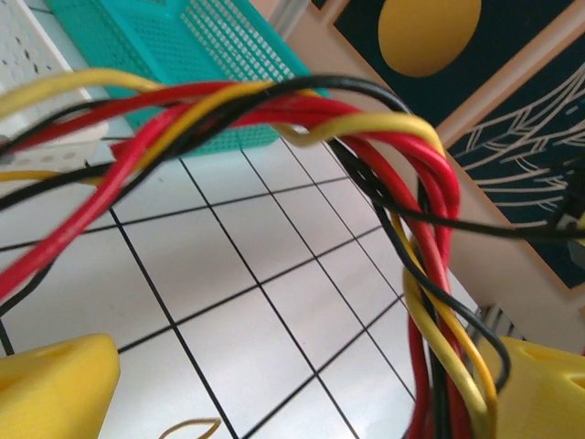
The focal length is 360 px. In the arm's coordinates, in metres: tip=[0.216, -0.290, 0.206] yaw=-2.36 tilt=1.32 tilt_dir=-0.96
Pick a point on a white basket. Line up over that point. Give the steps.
White basket: at (29, 55)
Where the gripper would land: below the image
Error right in the image ≈ -0.168 m
Error up in the image ≈ 0.253 m
Image right, in the arm's axes = (cos(yaw), sin(yaw)) = (cos(-2.36), sin(-2.36)) = (-0.710, -0.704)
Image up, in the arm's axes = (-sin(yaw), cos(yaw)) = (0.704, -0.710)
Move = error right * image right + error up * image up = -0.168 * (-0.710, -0.704) + 0.253 * (0.704, -0.710) = (0.297, -0.061) m
Goal = tip + move = (0.216, -0.290) + (0.297, -0.061) = (0.513, -0.351) m
Length of the move = sqrt(0.297^2 + (-0.061)^2) = 0.303 m
Lined up already (within 0.02 m)? 0.303 >= 0.02, so no
